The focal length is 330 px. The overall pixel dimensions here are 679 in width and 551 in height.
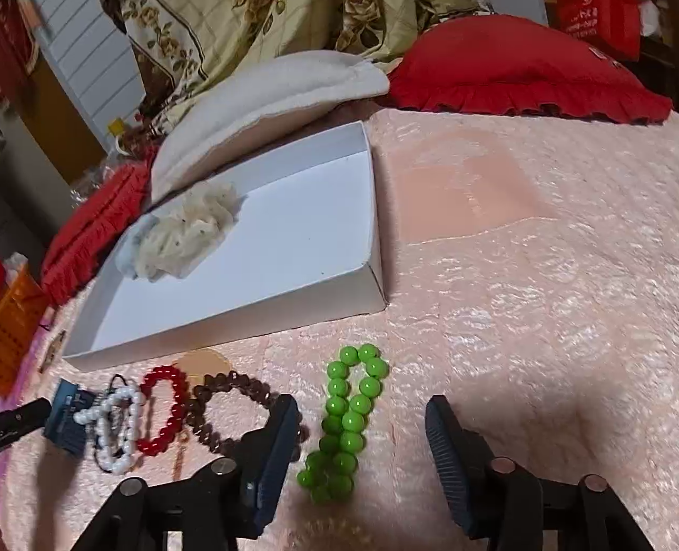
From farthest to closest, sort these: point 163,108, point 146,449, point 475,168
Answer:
point 163,108
point 475,168
point 146,449

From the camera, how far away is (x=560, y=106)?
248 mm

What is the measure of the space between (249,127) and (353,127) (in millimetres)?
156

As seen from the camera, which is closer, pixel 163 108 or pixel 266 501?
pixel 266 501

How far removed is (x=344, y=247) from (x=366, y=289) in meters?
0.064

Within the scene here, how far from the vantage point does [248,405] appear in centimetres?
16.1

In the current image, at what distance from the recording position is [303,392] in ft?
0.508

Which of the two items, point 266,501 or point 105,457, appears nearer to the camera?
point 266,501

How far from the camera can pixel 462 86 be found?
12.51 inches

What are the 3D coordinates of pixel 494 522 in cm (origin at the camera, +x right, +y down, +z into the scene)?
(3.6, 5.6, 5.2)

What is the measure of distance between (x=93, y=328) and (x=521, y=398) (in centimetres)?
40.7

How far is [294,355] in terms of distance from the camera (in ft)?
0.567

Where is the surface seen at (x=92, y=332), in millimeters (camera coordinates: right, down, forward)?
(-287, 53, 293)

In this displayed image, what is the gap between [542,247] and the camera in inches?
6.24

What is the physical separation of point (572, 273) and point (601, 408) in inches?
2.95

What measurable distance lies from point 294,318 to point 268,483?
0.111 m

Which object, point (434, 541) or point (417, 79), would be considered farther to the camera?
point (417, 79)

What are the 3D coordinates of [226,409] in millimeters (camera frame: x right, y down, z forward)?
(-65, 74, 165)

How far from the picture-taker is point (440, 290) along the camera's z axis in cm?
16.6

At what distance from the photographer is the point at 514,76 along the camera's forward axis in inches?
10.83

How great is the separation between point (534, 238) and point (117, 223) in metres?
0.512

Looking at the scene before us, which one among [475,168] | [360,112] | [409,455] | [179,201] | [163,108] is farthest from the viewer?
[163,108]

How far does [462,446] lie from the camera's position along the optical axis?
79mm
